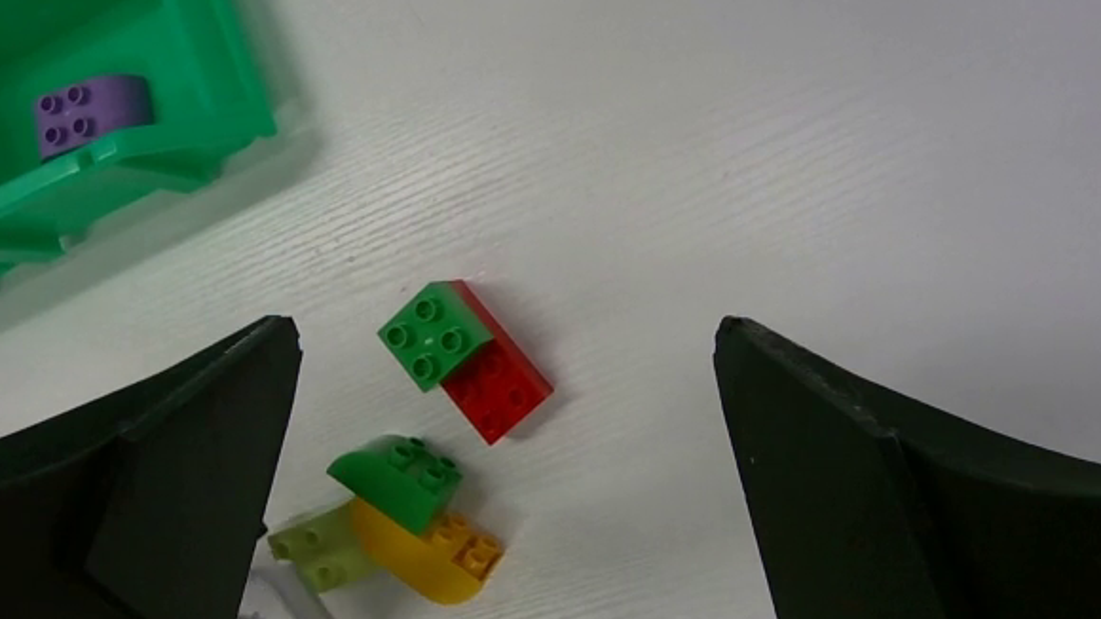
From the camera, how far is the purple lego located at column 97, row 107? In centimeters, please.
In camera coordinates, the purple lego located at column 97, row 107 has a depth of 36 centimeters.
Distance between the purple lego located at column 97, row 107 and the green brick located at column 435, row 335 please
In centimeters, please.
The straight-line distance between the purple lego located at column 97, row 107 and the green brick located at column 435, row 335 is 21 centimeters.
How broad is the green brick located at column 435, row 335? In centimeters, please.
The real-world width of the green brick located at column 435, row 335 is close to 3 centimeters.
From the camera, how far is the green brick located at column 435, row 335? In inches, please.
Along the camera's viewing axis, the green brick located at column 435, row 335 is 11 inches out.
